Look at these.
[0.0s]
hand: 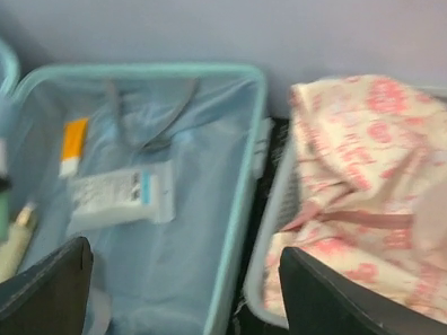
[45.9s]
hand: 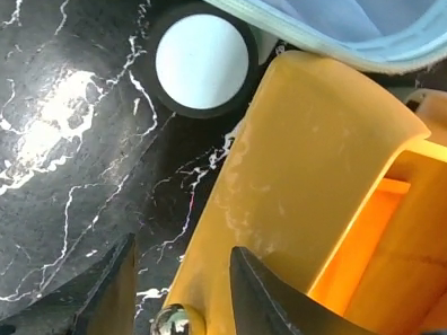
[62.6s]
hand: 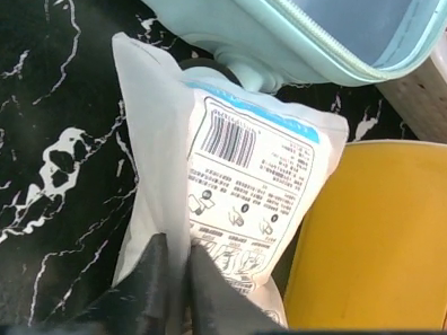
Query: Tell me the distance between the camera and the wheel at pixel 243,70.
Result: The wheel at pixel 243,70 sits 268 millimetres from the camera.
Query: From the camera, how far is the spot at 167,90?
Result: The spot at 167,90 appears at a camera distance of 134 millimetres.
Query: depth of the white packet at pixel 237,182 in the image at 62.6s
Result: From where the picture was taken, the white packet at pixel 237,182 in the image at 62.6s is about 144 millimetres away.
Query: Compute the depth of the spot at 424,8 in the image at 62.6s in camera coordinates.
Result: The scene depth at the spot at 424,8 in the image at 62.6s is 234 millimetres.
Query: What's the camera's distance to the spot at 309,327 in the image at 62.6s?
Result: As far as I can tell, the spot at 309,327 in the image at 62.6s is 207 millimetres from the camera.
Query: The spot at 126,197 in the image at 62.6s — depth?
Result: Seen from the camera, the spot at 126,197 in the image at 62.6s lies at a depth of 277 millimetres.
